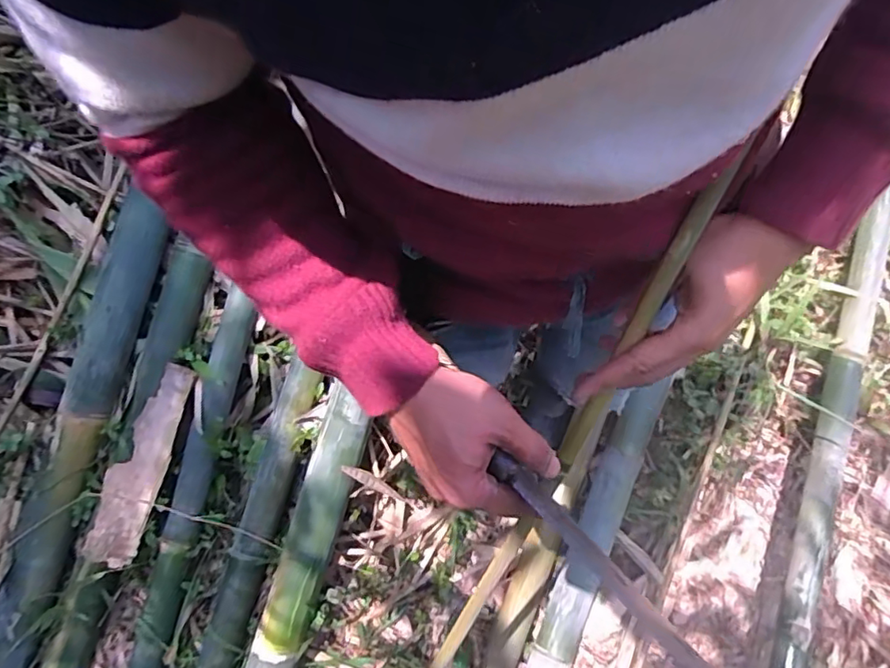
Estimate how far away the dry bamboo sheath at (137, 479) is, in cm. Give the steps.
Endpoints: (176, 364), (102, 563)
Physical span ≈ 39.6 cm
Apparent span = √((176 − 102)² + (563 − 364)²) = 212 px
Focal length ≈ 580 px
Distance from the camera = focal length × physical span / apparent span = 580 × 39.6 / 212 = 108.3 cm
